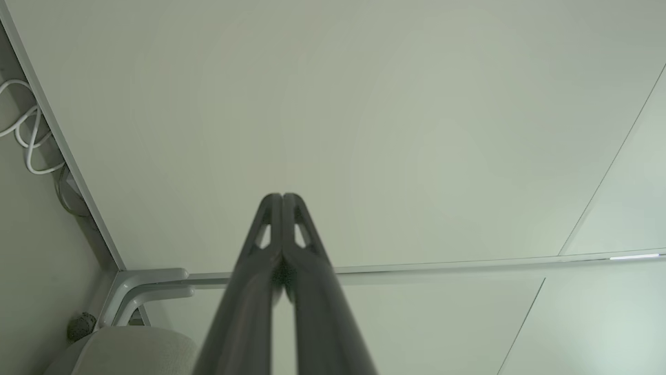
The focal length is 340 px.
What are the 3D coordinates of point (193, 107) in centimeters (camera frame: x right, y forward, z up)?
(-26.3, 60.3, 15.2)

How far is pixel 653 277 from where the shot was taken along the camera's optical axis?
1.027 metres

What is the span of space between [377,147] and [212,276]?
558mm

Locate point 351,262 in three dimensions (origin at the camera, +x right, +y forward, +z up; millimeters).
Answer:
(46, 911, -200)

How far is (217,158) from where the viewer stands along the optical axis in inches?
26.48

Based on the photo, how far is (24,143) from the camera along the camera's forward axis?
0.579 m

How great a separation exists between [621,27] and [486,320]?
0.841 m

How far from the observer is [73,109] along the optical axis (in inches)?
22.40

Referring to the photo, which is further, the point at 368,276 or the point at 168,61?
the point at 368,276

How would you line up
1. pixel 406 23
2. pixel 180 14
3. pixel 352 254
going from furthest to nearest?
pixel 352 254 → pixel 406 23 → pixel 180 14

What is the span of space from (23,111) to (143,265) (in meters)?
0.456

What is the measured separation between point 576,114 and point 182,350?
3.005ft

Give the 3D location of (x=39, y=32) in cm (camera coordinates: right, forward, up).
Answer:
(-48.8, 48.5, 26.0)

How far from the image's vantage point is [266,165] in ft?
2.291

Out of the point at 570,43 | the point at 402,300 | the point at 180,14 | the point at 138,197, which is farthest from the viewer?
the point at 402,300

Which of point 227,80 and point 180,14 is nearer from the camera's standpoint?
point 180,14

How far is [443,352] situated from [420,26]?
1.061m

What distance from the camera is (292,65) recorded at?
0.585 m

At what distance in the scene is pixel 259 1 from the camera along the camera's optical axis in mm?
518

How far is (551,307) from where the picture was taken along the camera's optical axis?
106.1 centimetres

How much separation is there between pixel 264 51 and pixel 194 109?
0.563 ft

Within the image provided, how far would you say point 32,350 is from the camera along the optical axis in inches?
22.98

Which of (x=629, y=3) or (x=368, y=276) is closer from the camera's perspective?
(x=629, y=3)
